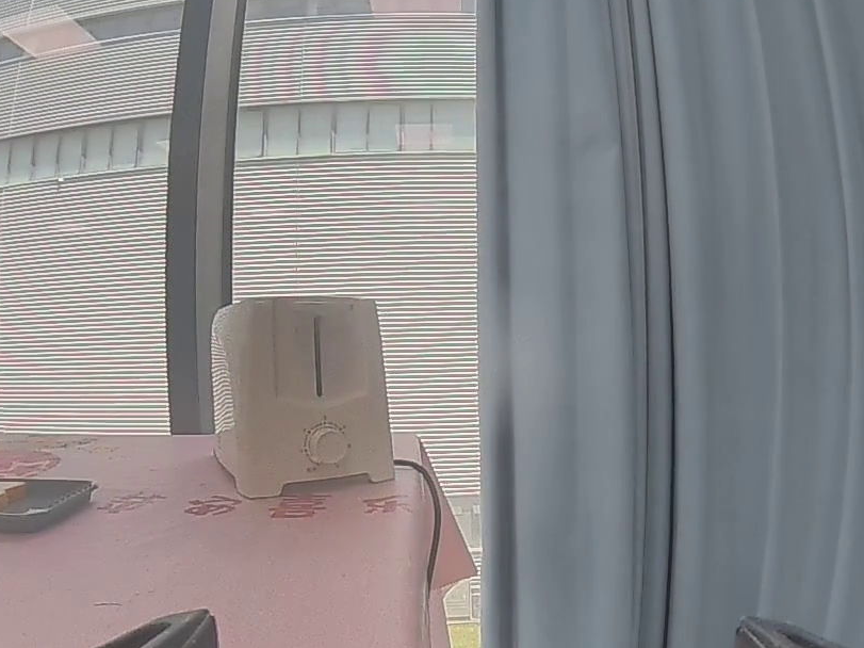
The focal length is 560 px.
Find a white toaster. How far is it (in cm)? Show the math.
Location: (299, 383)
Edge pixels: (288, 296), (307, 481)
Span in the image = sqrt((307 - 288)^2 + (481 - 296)^2) = 186 px
Actual span ≈ 15.3 cm
Distance = focal length * actual span / span in the image = 560 * 15.3 / 186 = 46.1 cm
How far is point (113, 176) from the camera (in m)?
1.044
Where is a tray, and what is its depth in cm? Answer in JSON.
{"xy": [22, 514], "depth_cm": 30.5}
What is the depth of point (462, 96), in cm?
105.7
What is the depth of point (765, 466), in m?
0.938
